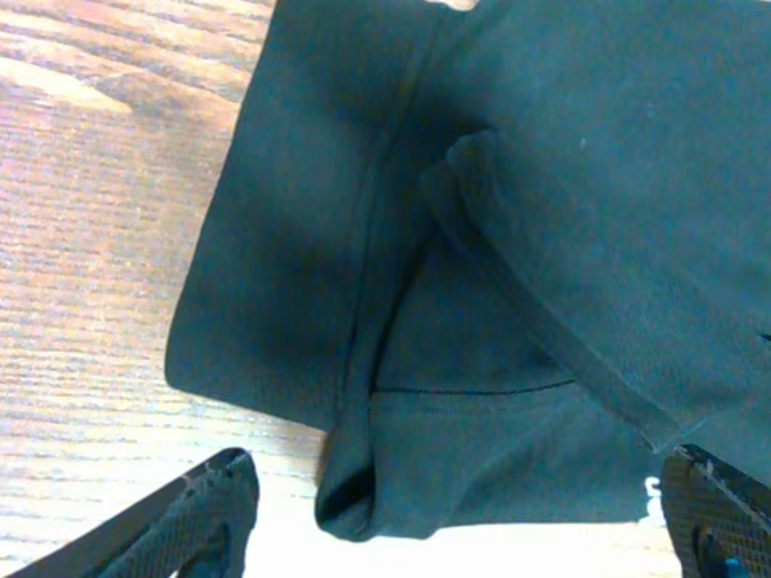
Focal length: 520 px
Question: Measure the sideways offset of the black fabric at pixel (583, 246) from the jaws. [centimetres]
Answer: right by 5.4

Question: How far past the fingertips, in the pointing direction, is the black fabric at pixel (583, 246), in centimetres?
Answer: 14.6

